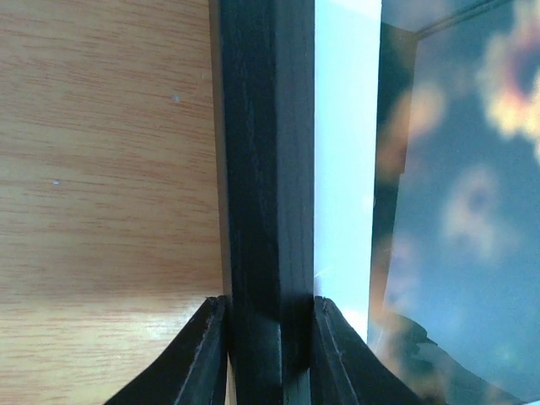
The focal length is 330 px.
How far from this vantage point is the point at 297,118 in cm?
7.8

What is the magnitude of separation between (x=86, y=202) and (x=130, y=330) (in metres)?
0.045

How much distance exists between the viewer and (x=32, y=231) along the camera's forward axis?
0.322 ft

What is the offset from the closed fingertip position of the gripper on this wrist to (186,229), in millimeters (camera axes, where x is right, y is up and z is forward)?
(-27, 24, 12)

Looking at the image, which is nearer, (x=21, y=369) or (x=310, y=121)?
(x=310, y=121)

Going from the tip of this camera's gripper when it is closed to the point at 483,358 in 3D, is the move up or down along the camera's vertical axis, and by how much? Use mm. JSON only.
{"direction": "down", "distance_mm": 32}

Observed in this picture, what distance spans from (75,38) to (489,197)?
14.7cm

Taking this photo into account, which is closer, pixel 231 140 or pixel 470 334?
pixel 231 140

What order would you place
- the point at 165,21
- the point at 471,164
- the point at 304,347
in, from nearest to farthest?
1. the point at 304,347
2. the point at 165,21
3. the point at 471,164

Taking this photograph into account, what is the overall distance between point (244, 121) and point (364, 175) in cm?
5.3

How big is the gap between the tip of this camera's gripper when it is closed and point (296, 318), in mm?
15

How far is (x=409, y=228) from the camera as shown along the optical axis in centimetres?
11.8

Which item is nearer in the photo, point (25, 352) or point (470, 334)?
point (25, 352)

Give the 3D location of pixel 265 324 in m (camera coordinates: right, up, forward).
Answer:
(0.000, -0.030, 0.079)

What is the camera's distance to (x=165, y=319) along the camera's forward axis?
11.2cm

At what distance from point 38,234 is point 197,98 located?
6.3 cm

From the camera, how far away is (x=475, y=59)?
10.8cm

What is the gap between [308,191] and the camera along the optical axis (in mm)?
85

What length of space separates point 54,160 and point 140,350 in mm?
68

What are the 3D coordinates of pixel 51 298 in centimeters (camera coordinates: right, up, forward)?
(-6.8, -3.1, 10.3)

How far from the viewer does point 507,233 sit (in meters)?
0.129

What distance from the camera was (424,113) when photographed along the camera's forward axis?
10.9 cm

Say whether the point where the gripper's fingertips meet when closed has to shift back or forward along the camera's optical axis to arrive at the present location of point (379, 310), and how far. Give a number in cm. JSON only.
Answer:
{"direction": "forward", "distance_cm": 2.4}

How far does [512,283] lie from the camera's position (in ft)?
0.443

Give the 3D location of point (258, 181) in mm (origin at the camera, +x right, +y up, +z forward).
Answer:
(-2, 4, 75)

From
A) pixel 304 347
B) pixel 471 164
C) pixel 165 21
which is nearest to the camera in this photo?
pixel 304 347
